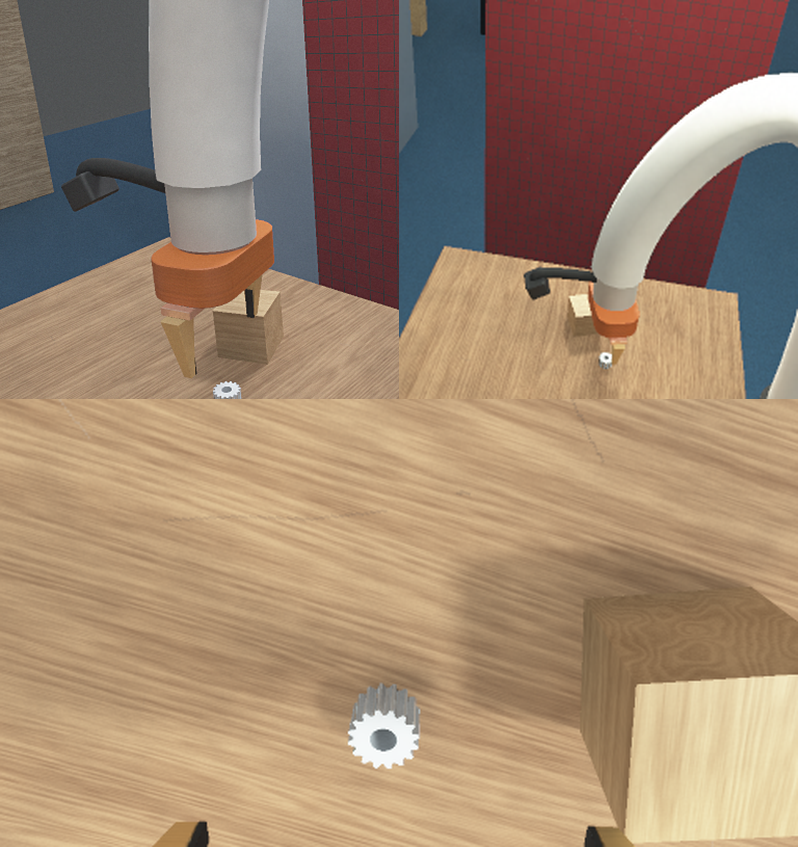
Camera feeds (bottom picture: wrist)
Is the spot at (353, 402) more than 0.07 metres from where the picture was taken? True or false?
True.
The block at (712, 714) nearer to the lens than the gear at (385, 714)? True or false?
True.
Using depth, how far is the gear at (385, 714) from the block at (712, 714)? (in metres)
0.081 metres.
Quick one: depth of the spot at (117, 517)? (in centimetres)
15.5 centimetres.
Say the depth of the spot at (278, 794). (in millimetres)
195 millimetres.
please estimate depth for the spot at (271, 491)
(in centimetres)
15.0 centimetres.
